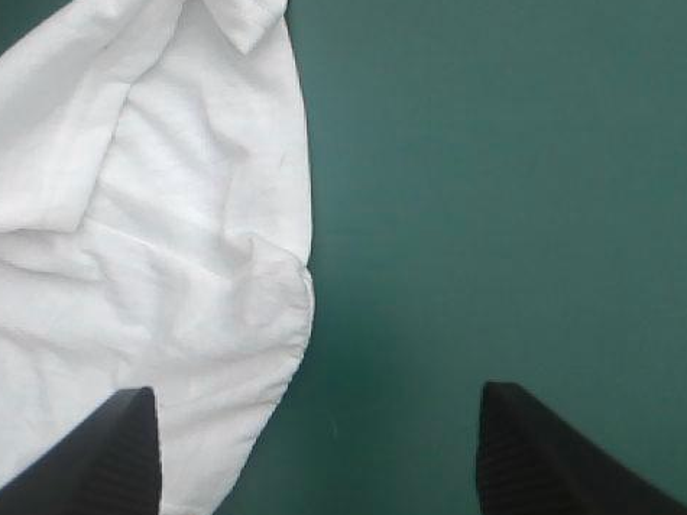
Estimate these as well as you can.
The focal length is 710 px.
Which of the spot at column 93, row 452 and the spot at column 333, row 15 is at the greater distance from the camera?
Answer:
spot at column 333, row 15
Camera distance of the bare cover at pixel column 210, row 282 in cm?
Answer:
29.2
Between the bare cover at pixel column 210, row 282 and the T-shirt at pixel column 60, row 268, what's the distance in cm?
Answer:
6.3
